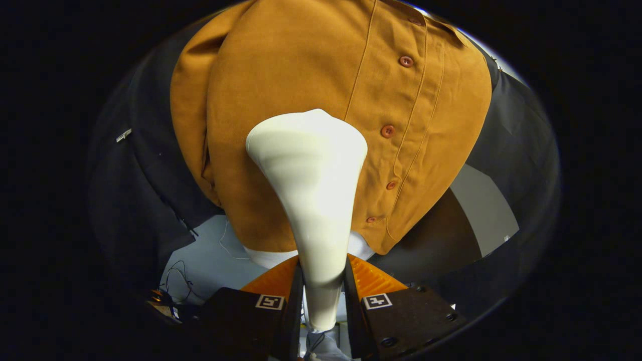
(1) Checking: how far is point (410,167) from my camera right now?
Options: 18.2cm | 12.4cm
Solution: 18.2cm
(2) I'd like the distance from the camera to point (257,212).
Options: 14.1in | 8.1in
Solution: 8.1in
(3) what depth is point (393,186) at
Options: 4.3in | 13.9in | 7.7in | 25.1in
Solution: 7.7in
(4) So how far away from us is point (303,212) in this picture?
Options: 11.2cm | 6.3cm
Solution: 11.2cm
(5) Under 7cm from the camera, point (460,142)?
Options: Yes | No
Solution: No
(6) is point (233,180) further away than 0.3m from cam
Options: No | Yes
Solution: No
